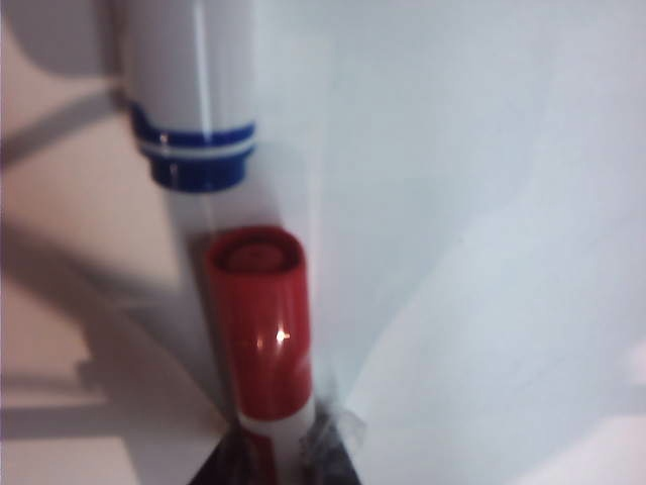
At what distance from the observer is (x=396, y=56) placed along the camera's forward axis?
6.7 centimetres

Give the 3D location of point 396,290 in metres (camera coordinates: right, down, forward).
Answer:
(0.013, 0.010, 0.090)

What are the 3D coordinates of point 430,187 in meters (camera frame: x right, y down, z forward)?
(0.017, -0.009, 0.079)

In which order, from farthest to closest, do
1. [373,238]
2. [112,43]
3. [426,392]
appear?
[426,392], [373,238], [112,43]

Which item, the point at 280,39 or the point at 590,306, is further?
the point at 590,306

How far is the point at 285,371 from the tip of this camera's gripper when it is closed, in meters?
0.024

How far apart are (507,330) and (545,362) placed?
0.048 feet

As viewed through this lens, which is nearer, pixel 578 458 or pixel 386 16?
pixel 386 16

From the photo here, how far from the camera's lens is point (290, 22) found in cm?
6.4

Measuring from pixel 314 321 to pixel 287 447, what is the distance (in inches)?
0.92

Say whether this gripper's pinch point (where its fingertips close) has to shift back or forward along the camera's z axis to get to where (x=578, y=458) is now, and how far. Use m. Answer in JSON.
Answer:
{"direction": "forward", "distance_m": 0.028}

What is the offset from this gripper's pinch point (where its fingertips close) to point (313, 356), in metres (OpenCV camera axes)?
(0.006, -0.013, 0.001)

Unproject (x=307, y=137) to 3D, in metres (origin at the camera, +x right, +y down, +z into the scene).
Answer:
(-0.003, -0.016, 0.073)

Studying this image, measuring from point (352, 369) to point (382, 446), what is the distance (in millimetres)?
29

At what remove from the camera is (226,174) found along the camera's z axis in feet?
0.200

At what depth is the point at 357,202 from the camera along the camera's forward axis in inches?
3.12

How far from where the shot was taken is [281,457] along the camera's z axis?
0.275ft

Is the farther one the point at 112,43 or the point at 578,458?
the point at 578,458

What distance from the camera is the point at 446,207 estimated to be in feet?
0.265

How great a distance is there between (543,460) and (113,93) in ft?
0.431

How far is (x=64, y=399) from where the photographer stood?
0.096 m

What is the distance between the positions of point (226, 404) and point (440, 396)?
1.92 inches

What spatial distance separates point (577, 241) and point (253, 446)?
7.1 cm

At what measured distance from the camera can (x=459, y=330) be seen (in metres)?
0.096

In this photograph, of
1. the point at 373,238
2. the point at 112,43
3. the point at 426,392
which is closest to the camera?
the point at 112,43

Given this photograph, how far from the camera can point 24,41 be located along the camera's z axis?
0.062 meters

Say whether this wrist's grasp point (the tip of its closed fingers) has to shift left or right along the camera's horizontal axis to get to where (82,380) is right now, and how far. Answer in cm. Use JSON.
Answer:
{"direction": "left", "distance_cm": 4.1}
